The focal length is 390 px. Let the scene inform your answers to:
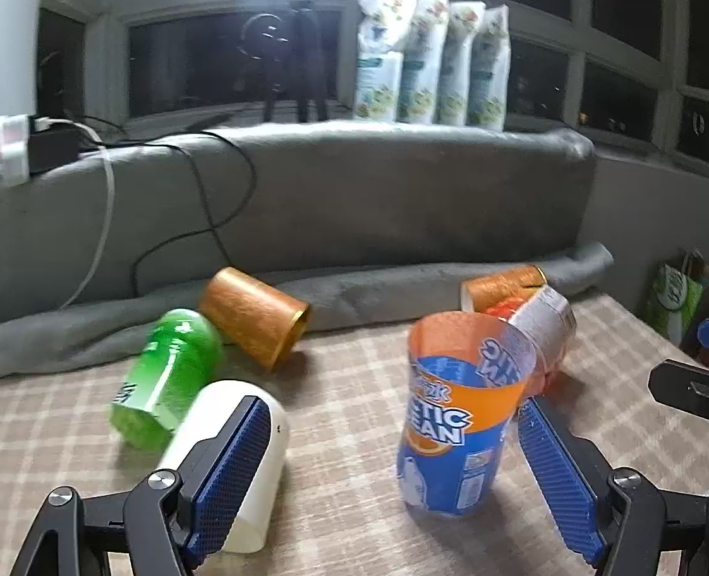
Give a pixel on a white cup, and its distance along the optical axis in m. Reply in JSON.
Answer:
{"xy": [263, 496], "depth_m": 0.191}

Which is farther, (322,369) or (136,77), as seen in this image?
(136,77)

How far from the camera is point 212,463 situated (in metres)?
0.08

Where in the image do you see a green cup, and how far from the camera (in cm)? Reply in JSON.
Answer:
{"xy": [168, 375], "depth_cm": 26.6}

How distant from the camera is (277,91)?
0.42m

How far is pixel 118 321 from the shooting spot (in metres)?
0.35

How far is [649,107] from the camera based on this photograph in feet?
4.32

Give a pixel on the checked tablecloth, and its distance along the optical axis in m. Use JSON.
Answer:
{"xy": [339, 572], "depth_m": 0.186}

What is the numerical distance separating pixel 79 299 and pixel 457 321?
1.332ft

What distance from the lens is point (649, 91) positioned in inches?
50.09

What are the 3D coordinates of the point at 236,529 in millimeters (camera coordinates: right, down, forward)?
(-67, 129, 174)

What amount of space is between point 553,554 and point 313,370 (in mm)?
257

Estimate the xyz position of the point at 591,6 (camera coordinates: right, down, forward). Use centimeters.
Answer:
(89.4, -113.8, 102.1)

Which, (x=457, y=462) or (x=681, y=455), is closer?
(x=457, y=462)

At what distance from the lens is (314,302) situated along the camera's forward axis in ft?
1.28

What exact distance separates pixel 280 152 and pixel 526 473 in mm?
358

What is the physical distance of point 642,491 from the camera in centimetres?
5.8

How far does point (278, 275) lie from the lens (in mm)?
414

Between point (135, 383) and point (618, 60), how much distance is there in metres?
1.86
